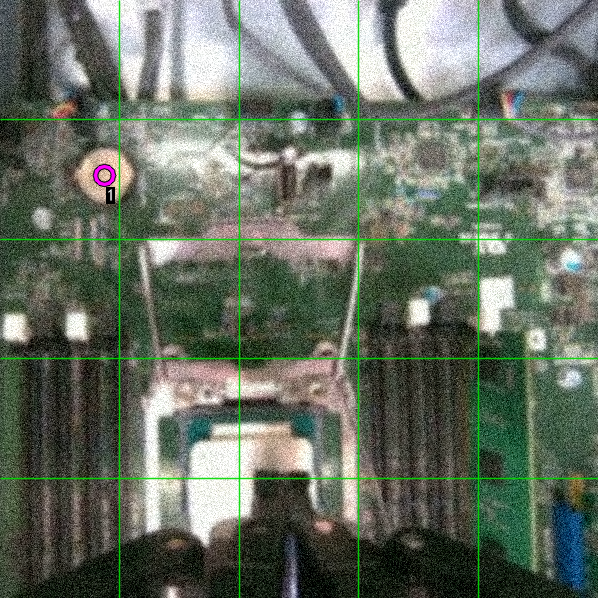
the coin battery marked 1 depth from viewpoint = 18.1 centimeters
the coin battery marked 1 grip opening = 2.3 centimeters
